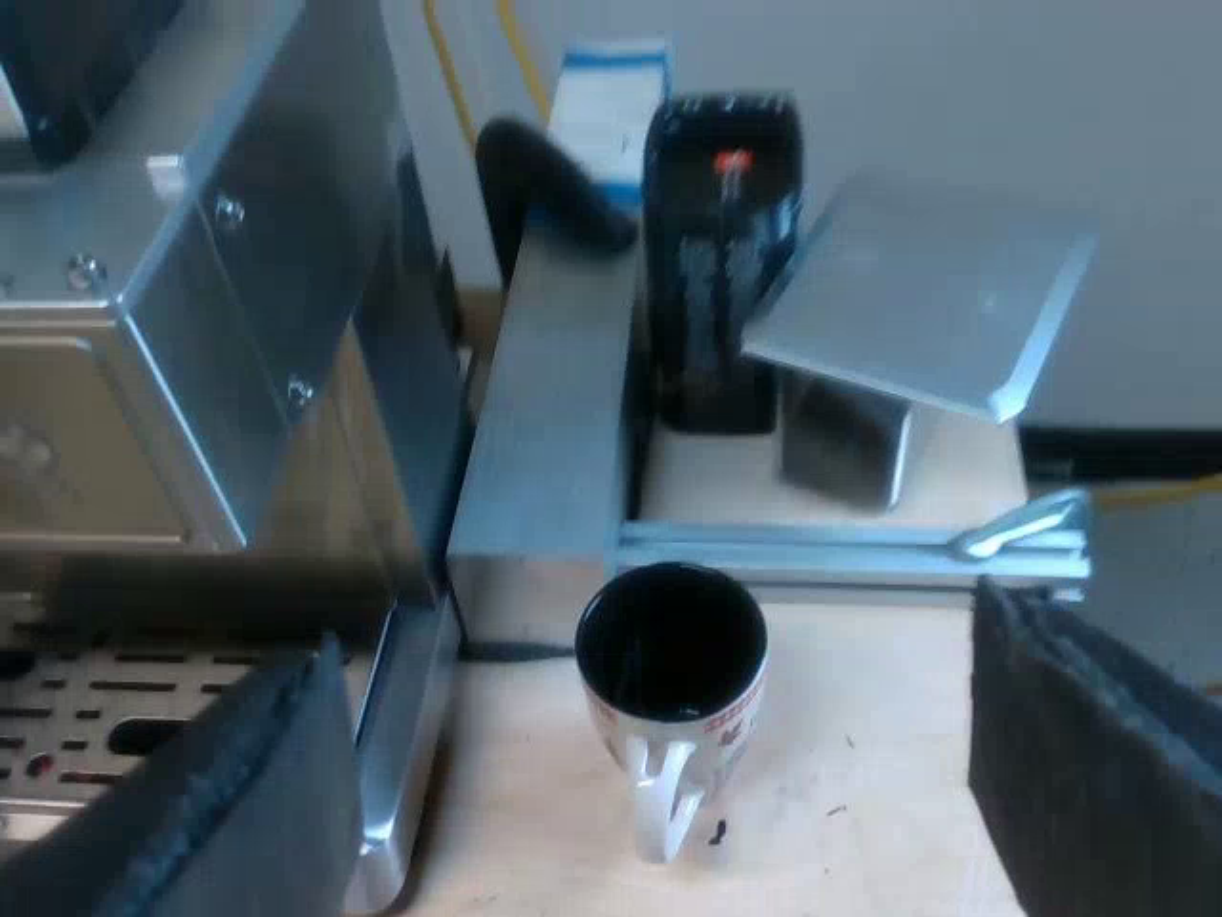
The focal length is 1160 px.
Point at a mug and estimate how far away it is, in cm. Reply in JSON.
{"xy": [673, 648], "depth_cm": 54.2}
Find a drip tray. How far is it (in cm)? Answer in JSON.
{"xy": [134, 696], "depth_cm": 55.0}
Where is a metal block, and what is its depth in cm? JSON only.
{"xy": [554, 402], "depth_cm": 63.1}
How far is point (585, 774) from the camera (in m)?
0.57
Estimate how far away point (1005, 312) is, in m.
0.60
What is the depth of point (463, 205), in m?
1.34
